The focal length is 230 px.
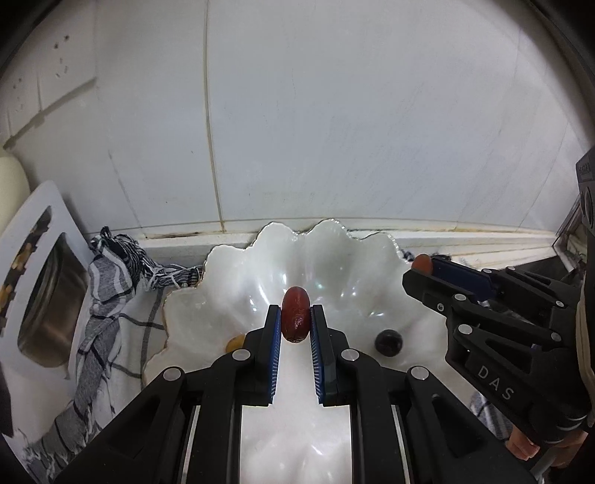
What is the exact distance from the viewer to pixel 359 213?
25.9cm

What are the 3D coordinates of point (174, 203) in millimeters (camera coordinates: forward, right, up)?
(215, -127, 52)

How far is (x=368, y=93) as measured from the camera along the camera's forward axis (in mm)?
154

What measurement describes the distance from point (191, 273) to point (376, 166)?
0.233m

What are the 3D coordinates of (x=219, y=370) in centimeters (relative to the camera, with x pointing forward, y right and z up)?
(6.4, -2.4, -3.8)

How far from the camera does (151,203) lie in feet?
0.683

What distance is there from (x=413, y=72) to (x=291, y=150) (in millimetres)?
140

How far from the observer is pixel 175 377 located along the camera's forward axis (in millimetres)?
58

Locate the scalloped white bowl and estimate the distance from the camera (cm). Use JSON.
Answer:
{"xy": [231, 268], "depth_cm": 20.4}

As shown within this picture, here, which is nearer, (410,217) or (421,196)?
(421,196)

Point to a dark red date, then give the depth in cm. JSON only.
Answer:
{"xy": [295, 315], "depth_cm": 10.9}

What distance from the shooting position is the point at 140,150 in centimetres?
16.2

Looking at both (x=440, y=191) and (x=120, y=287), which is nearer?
(x=120, y=287)

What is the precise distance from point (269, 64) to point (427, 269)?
0.191 m

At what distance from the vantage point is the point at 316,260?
243 mm

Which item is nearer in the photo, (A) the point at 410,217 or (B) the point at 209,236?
(B) the point at 209,236

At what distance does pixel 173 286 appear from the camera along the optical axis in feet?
0.791

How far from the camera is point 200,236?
9.80 inches

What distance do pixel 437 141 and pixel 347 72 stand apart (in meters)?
0.124
